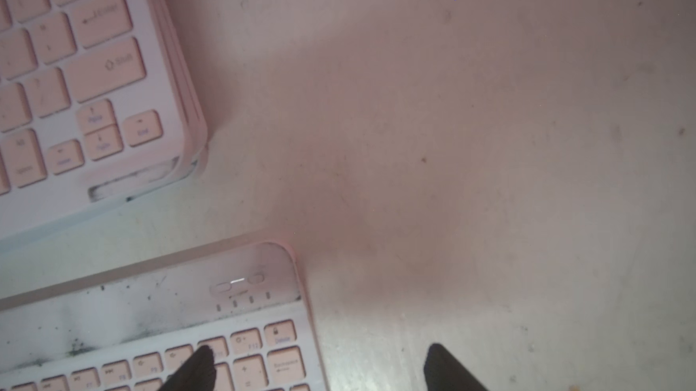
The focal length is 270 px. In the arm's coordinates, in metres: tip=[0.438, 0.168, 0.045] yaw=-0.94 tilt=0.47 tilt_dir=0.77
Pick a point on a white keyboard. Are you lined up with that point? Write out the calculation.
White keyboard: pixel (80, 123)
Going straight down, the gripper lands at: (325, 322)
Error right in the picture ≈ -0.092 m
Error up in the picture ≈ 0.081 m
Picture right, in the arm's axes = (cos(yaw), sin(yaw)) = (cos(-0.94), sin(-0.94)) = (0.590, -0.808)
Picture up, in the arm's axes = (-sin(yaw), cos(yaw)) = (0.808, 0.590)
Move = error right × picture right + error up × picture up = -0.092 × (0.590, -0.808) + 0.081 × (0.808, 0.590) = (0.011, 0.122) m
Target = tip + move = (0.438, 0.168) + (0.011, 0.122) = (0.449, 0.290) m
Distance to move = √(0.011² + 0.122²) = 0.122 m
Lined up (within 0.02 m)? 0.122 ≥ 0.02, so no
